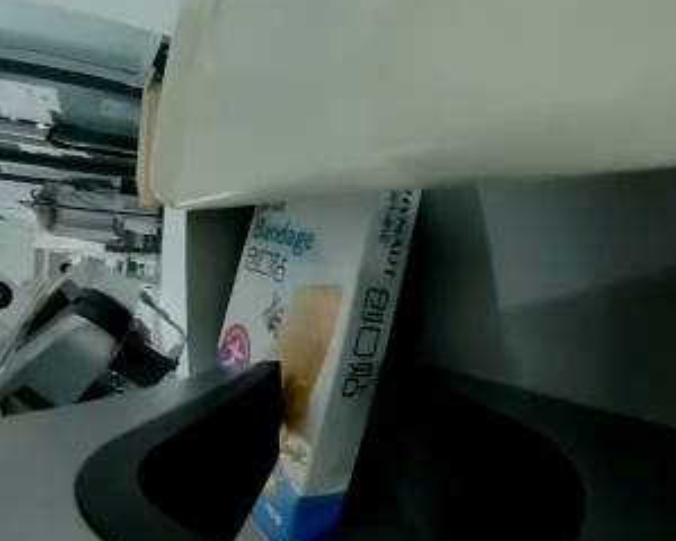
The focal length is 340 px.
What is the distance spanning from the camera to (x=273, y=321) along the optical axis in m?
0.131

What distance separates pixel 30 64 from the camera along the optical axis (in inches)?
37.09

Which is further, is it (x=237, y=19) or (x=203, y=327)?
(x=203, y=327)

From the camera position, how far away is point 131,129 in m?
1.680

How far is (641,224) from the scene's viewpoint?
63 millimetres

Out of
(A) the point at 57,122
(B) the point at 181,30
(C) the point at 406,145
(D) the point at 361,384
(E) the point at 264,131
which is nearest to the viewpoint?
(C) the point at 406,145

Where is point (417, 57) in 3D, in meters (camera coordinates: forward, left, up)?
(0.043, -0.012, 0.031)

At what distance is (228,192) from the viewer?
98 mm

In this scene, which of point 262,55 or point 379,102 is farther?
point 262,55

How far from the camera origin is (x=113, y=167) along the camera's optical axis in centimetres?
233.5

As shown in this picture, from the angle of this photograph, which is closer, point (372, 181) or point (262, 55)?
point (372, 181)

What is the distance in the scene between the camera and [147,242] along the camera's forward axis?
2.840 metres

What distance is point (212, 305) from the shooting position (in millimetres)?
167

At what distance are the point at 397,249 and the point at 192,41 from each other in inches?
5.60

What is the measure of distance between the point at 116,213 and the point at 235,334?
318.1cm

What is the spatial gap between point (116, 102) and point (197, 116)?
70.20 inches

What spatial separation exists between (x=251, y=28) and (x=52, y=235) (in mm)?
3396

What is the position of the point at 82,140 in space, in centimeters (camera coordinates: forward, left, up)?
(165.7, 155.8, 71.8)

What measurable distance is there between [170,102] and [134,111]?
179.0cm

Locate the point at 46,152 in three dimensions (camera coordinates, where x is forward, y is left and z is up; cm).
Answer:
(195.5, 218.8, 78.0)

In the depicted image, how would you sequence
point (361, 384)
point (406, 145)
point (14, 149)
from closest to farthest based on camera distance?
point (406, 145) < point (361, 384) < point (14, 149)

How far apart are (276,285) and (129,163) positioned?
2620mm

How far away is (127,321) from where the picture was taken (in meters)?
0.125
